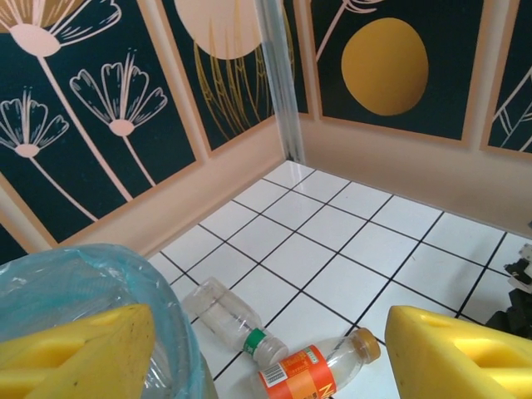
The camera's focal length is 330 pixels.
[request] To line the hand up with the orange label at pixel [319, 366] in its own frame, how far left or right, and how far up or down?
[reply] right: 6.1 cm, down: 26.2 cm
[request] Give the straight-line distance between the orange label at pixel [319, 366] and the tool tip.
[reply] 32.5 cm
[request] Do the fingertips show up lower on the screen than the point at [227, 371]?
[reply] no
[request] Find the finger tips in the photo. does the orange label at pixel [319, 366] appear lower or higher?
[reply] lower
